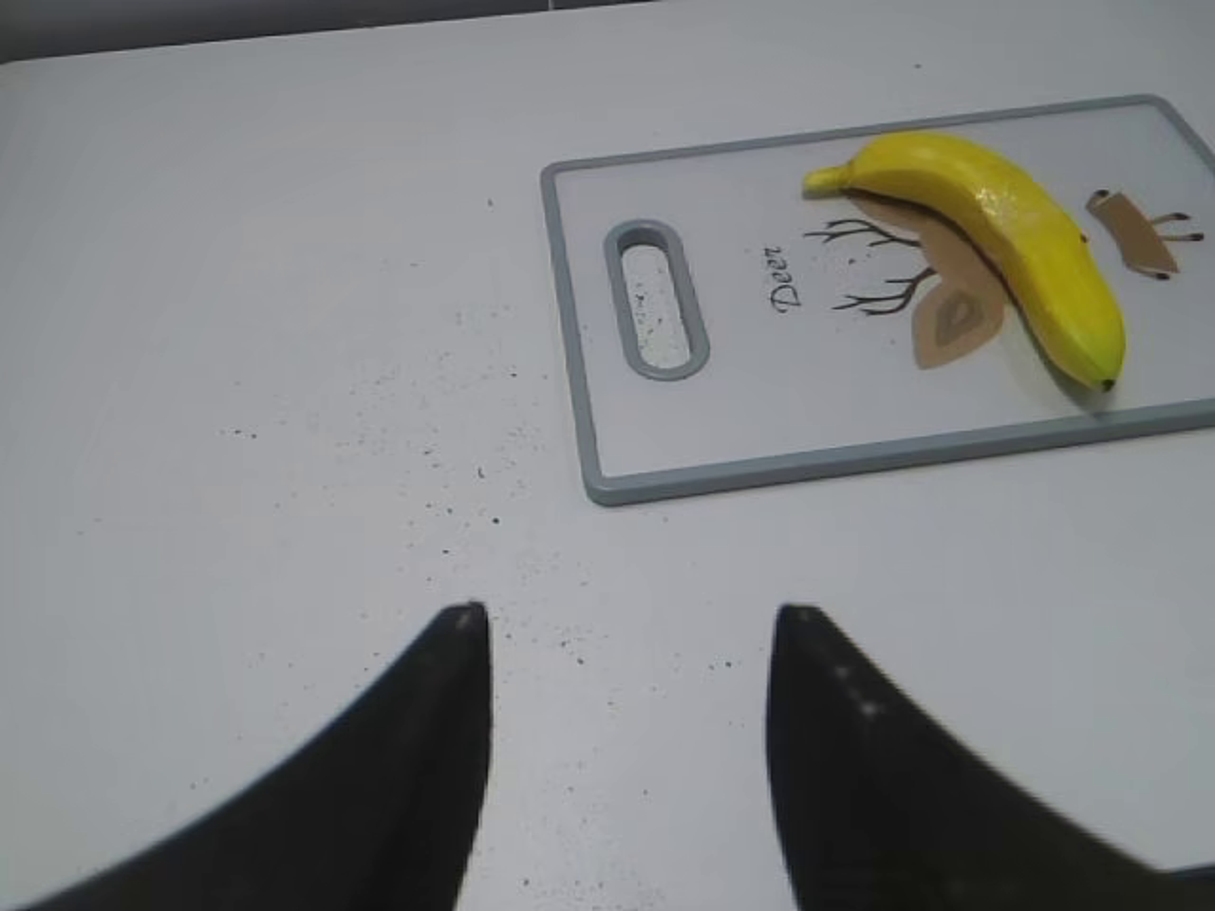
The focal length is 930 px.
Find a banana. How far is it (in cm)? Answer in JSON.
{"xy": [952, 175], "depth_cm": 44.4}
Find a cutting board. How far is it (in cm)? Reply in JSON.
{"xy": [762, 333], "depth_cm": 43.0}
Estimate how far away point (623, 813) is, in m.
0.31
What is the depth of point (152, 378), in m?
0.43
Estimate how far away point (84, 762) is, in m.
0.33
